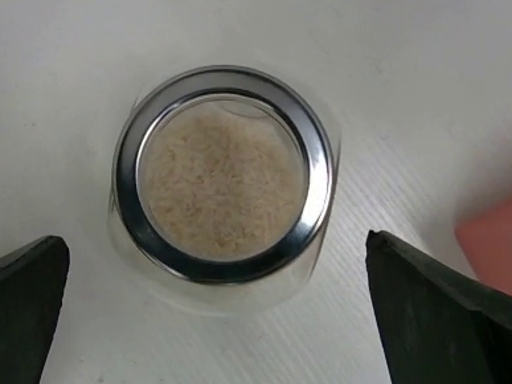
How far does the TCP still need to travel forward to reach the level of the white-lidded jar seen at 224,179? 3.1 inches along the approach axis.
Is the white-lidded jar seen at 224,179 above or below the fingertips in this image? The white-lidded jar seen at 224,179 appears above the fingertips in the image.
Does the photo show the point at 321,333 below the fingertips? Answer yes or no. Yes.
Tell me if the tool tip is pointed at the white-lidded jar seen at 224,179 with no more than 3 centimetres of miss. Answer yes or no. no
